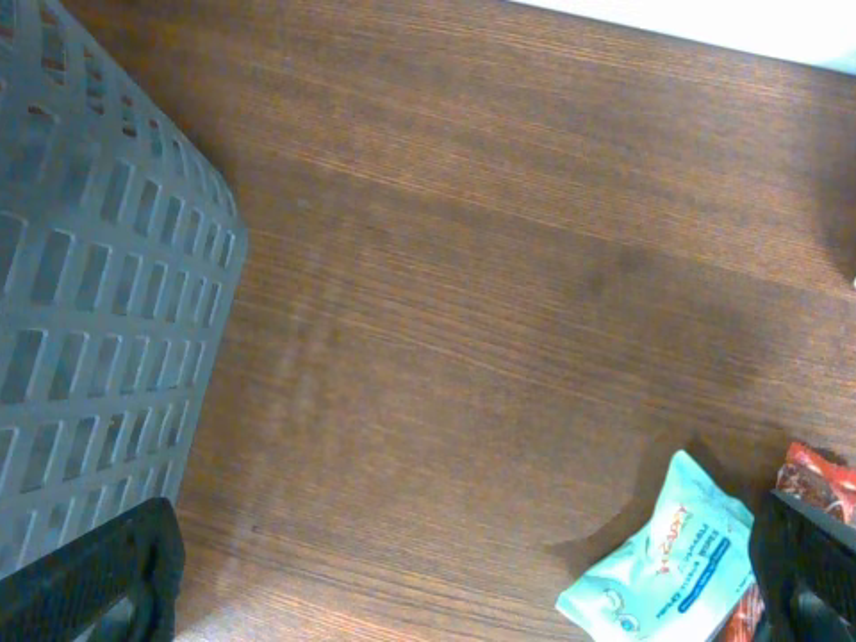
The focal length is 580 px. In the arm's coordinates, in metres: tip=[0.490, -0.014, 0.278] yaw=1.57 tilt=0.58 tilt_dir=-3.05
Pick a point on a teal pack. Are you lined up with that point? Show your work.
Teal pack: at (660, 591)
Where the gripper would land: (493, 427)
Offset right in the picture ≈ 0.100 m
Offset up in the picture ≈ -0.093 m
Picture right, in the arm's axes = (cos(yaw), sin(yaw)) = (cos(1.57), sin(1.57)) = (0.001, 1.000)
Picture up, in the arm's axes = (-sin(yaw), cos(yaw)) = (-1.000, 0.001)
Move = offset right × picture right + offset up × picture up = 0.100 × (0.001, 1.000) + (-0.093) × (-1.000, 0.001) = (0.093, 0.100) m
New position = tip + move = (0.490, -0.014) + (0.093, 0.100) = (0.583, 0.086) m
Distance to move = √(0.093² + 0.100²) = 0.137 m
Lined up (within 0.02 m)? 0.137 ≥ 0.02, so no
